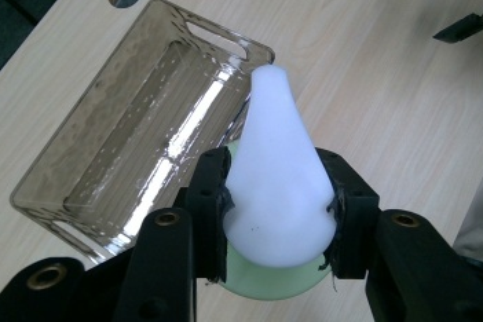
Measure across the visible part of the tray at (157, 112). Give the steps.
Real size ≈ 26.1 cm
Edge pixels: (68, 243), (222, 28)
Size in pixels = √((222 − 68)² + (243 − 28)²) = 264 px
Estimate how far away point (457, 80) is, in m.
0.363
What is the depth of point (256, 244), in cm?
8.3
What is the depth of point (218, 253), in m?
0.080
